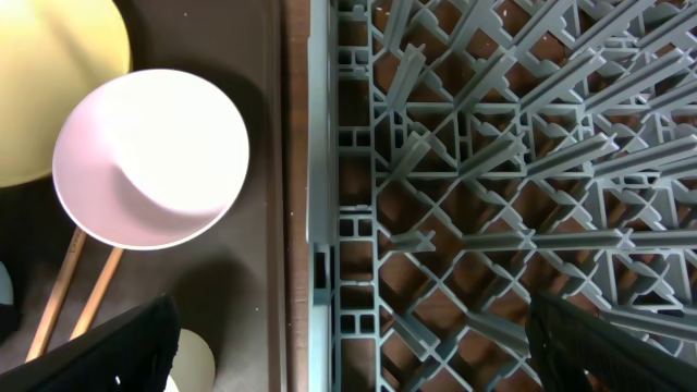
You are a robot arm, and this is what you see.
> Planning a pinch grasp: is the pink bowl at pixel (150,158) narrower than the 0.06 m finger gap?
no
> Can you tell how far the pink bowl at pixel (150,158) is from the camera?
Depth: 0.260 m.
